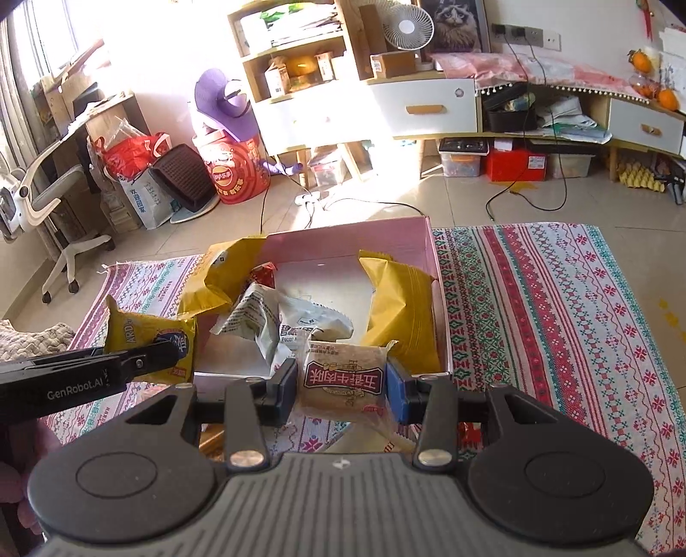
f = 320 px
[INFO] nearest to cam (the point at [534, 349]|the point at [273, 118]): The point at [534, 349]
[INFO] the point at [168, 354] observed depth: 191 millimeters
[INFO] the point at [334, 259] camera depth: 383 millimeters
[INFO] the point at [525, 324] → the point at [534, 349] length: 29 millimeters
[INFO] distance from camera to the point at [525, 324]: 263 millimeters
